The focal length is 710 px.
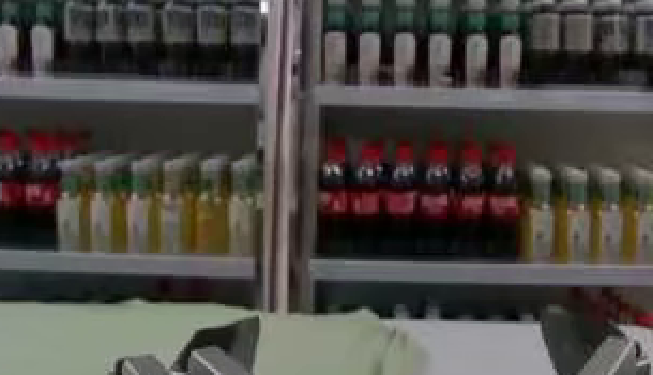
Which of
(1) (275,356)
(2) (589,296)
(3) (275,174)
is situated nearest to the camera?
(1) (275,356)

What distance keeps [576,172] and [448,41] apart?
379 millimetres

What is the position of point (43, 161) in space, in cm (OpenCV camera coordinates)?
(-58.1, -5.4, 152.1)

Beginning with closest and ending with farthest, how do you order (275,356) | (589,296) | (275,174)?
(275,356)
(275,174)
(589,296)

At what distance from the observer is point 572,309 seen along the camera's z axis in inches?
63.55

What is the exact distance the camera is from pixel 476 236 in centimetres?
145.9

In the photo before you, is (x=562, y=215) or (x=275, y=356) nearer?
(x=275, y=356)

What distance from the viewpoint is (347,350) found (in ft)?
2.094

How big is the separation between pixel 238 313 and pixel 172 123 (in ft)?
3.671

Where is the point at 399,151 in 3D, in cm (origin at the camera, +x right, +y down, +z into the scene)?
(15.3, -7.6, 146.8)

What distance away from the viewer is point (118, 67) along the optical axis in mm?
1536

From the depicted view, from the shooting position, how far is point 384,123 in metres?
1.733

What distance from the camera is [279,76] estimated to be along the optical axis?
1.347m

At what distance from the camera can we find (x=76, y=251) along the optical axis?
152.2cm

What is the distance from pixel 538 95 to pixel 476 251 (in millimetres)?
344

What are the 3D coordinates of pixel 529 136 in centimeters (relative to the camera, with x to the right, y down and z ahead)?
(50.8, -12.8, 173.1)

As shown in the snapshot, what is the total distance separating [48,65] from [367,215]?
2.456ft

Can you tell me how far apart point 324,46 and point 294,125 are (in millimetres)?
213

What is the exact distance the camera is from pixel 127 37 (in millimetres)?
1520

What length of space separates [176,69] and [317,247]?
1.575ft

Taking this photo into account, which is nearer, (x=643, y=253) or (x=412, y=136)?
(x=643, y=253)

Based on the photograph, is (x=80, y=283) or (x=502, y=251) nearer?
(x=502, y=251)

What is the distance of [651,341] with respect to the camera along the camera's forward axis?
2.223 feet
